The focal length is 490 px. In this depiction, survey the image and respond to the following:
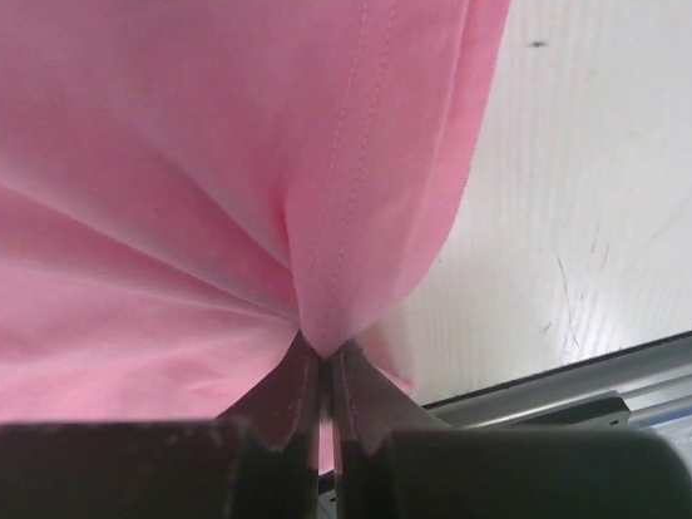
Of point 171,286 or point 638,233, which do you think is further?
point 638,233

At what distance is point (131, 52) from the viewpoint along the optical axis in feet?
0.40

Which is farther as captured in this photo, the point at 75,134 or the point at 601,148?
the point at 601,148

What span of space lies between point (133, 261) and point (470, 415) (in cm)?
20.4

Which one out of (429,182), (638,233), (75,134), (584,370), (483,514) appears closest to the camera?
(483,514)

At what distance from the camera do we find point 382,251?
0.530 feet

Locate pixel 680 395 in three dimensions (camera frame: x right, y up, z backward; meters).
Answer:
(0.211, -0.086, -0.311)

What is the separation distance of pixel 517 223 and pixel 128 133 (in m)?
0.14

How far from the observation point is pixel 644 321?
0.823ft

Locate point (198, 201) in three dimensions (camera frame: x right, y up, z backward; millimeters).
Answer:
(-46, 18, -153)

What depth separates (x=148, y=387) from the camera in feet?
0.69

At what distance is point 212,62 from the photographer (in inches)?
5.01

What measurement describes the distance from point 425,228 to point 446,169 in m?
0.02

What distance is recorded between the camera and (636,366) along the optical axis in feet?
0.92

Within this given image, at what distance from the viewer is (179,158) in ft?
0.47

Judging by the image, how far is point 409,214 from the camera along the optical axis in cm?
16.0

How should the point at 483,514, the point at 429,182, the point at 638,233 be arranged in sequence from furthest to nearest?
1. the point at 638,233
2. the point at 429,182
3. the point at 483,514

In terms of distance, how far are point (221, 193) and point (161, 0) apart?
55mm

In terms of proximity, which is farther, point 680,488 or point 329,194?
point 329,194

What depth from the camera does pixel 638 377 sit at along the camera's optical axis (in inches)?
11.39

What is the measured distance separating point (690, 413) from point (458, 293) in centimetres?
23.5

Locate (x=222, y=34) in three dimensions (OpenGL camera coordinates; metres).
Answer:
(-0.031, 0.057, -0.123)

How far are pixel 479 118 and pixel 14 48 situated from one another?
12.5 cm
